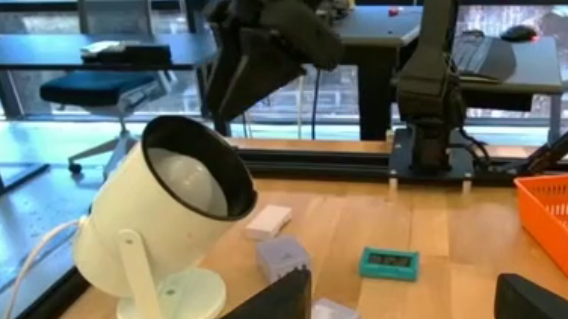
Operator: Does the white lamp located at 175,195 lie closer than 25 in to the tips of the claw? Answer yes or no.
Robot: Yes.
